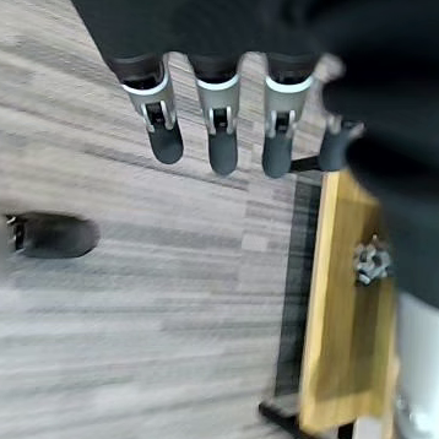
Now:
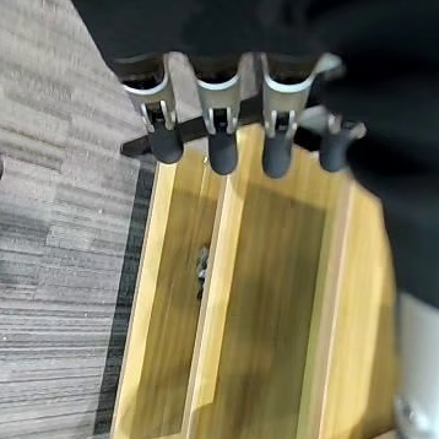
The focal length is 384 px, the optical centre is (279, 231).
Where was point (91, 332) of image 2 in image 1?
[270, 316]
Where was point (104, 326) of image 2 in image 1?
[278, 311]
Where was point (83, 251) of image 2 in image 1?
[263, 252]
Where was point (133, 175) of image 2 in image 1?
[291, 188]
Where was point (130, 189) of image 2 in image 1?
[290, 199]
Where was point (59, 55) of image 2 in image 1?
[244, 97]
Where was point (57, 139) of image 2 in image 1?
[245, 164]
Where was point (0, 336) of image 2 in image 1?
[218, 320]
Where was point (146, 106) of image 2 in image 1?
on the gripper
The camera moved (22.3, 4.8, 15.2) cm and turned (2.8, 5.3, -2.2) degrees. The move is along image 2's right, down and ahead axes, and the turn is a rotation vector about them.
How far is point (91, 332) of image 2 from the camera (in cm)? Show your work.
Same point in image 1: (270, 316)
Lens distortion: small
With the camera's turn undone = (270, 316) rotated by (-2.8, -5.3, 2.2) degrees = (230, 335)
Parallax in x = 230 - 91 = 139 px
Pixels from centre = 230 - 279 = -49 px
Depth = (focal length * move right - pixels from centre * move ahead) / parallax = (384 * 22.3 - (-49) * 15.2) / 139 = (8563.2 - (-744.8)) / 139 = 9308 / 139 = 67.0 cm
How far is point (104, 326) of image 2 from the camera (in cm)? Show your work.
Same point in image 1: (278, 311)
Lens distortion: small
With the camera's turn undone = (278, 311) rotated by (-2.8, -5.3, 2.2) degrees = (239, 330)
Parallax in x = 239 - 104 = 135 px
Pixels from centre = 239 - 279 = -40 px
Depth = (focal length * move right - pixels from centre * move ahead) / parallax = (384 * 22.3 - (-40) * 15.2) / 135 = (8563.2 - (-608)) / 135 = 9171.2 / 135 = 67.9 cm
